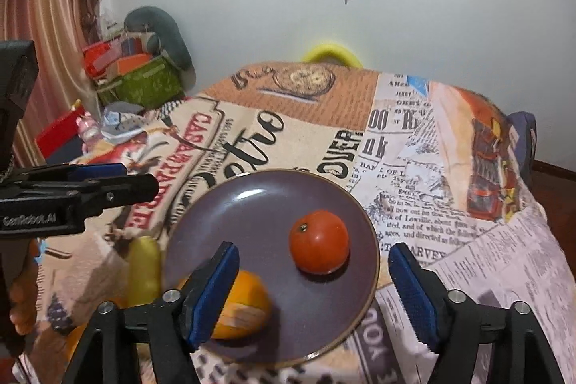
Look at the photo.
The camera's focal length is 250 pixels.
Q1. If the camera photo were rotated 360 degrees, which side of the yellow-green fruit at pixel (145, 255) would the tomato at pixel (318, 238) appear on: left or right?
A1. right

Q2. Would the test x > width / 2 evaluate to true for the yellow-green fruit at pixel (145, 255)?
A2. no

